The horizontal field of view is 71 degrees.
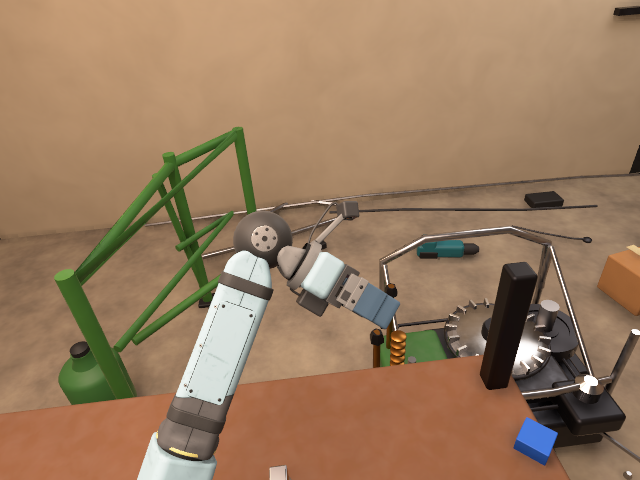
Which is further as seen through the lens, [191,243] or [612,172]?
[612,172]

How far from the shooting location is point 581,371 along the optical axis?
6.237 feet

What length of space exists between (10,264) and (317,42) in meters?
2.468

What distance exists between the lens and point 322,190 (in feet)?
10.725

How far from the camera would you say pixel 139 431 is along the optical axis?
957 mm

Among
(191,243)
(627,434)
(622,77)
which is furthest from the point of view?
(622,77)

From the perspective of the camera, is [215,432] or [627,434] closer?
[215,432]

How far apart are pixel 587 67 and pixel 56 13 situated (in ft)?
10.771

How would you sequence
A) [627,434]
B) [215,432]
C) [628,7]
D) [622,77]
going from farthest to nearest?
[622,77]
[628,7]
[627,434]
[215,432]

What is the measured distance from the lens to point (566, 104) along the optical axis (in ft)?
10.119

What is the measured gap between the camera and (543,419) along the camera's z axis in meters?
1.616

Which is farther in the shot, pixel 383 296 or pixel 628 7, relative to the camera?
pixel 628 7

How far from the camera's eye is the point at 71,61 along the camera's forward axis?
8.605 feet

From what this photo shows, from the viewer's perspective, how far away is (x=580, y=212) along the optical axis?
119.88 inches

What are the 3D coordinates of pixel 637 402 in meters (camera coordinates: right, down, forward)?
(1.315, 0.673, 1.841)

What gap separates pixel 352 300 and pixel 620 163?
3702 mm

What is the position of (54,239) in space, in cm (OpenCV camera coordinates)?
(-189.9, -0.4, 318.0)

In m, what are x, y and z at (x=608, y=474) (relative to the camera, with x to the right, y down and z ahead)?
(1.046, 0.850, 1.612)

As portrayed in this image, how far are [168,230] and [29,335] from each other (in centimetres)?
109.4

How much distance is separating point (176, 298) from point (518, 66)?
8.549 ft

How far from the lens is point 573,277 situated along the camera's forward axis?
2.502 meters

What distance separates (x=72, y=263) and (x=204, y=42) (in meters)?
1.650

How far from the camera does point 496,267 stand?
2.617 metres
